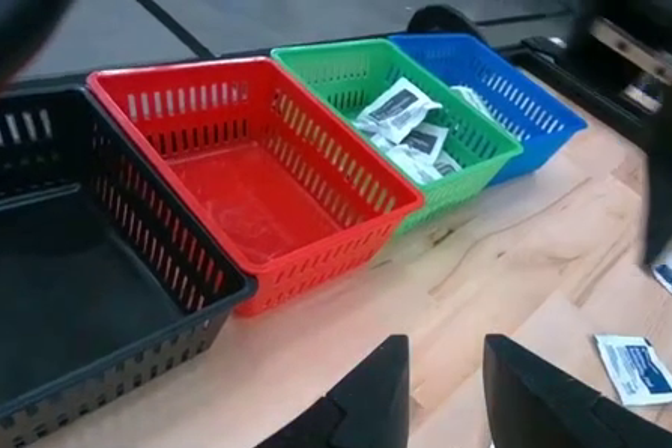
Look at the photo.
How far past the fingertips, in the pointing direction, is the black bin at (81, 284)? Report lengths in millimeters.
About 115 millimeters
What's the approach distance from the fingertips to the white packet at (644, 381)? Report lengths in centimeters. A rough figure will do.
About 17 centimeters
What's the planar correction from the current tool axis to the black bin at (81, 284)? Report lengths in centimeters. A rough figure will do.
Left: 16 centimeters; down: 3 centimeters
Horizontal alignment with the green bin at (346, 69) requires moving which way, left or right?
Left
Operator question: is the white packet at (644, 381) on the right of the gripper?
Yes
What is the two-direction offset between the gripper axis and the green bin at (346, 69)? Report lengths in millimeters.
Left: 56 millimeters; up: 76 millimeters
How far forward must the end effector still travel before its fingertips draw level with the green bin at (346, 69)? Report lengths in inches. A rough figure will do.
About 12 inches
